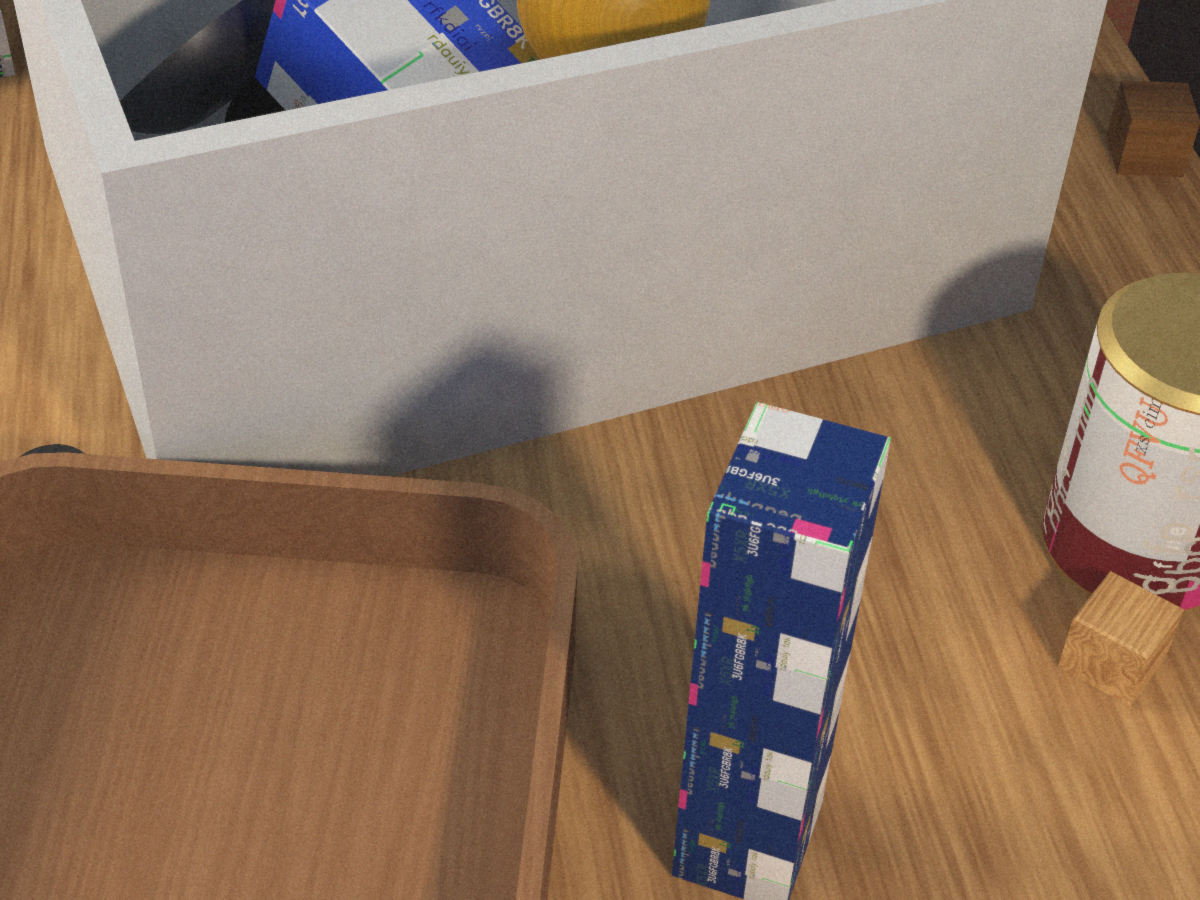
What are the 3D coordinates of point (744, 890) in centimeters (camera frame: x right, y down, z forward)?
(4.7, 14.3, 62.3)

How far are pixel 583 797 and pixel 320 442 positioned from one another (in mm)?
176

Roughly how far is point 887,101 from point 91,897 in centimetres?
40.1

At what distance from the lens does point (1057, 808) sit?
0.657 m

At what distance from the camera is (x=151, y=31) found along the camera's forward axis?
867mm

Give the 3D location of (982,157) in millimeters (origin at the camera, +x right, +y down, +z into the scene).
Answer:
(152, -116, 764)

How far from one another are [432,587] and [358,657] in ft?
0.137

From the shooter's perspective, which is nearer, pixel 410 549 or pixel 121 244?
pixel 121 244

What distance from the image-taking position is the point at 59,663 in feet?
2.248

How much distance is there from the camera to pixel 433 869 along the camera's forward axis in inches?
24.77

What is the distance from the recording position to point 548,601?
70.4 cm

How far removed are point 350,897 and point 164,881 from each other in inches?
2.39

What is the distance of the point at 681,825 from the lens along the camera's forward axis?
0.611 metres

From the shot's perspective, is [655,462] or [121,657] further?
[655,462]

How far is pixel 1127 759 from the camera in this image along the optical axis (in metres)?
0.672

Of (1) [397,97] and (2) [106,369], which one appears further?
(2) [106,369]

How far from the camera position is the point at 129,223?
632 mm
